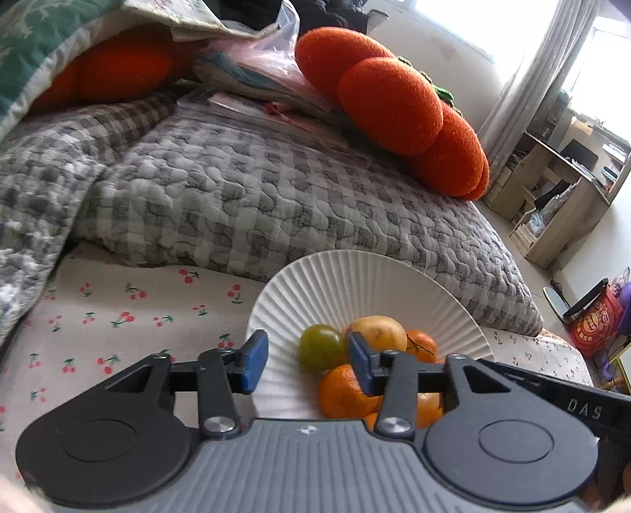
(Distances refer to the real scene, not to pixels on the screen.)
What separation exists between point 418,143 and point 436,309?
18.8 cm

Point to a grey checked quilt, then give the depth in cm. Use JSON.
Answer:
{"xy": [277, 196], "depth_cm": 24.4}

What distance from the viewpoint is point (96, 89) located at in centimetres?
25.5

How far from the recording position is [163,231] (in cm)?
21.1

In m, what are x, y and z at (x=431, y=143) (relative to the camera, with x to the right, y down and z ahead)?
(0.136, -0.133, 0.314)

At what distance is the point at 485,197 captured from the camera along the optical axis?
2075 millimetres

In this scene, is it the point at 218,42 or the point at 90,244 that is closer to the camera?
the point at 90,244

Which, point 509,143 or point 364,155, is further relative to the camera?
point 509,143

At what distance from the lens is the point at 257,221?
0.231 m

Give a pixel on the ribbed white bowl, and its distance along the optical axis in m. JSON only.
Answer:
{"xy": [357, 276], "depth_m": 0.248}

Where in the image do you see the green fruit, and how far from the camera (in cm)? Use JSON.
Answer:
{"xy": [321, 347], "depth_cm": 17.8}

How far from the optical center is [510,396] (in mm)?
61

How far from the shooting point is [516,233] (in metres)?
1.734

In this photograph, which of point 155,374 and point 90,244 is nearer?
point 155,374

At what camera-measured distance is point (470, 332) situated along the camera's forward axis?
239 mm

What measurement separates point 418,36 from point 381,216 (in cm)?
207.3

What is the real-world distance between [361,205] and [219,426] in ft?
0.808

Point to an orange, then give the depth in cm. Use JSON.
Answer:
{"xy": [343, 392], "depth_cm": 15.9}

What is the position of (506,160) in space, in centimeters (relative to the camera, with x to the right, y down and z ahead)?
(145.7, -74.8, 185.1)

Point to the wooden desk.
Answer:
(578, 220)

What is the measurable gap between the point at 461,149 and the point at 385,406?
0.347 m

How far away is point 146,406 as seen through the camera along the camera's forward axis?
0.190 feet
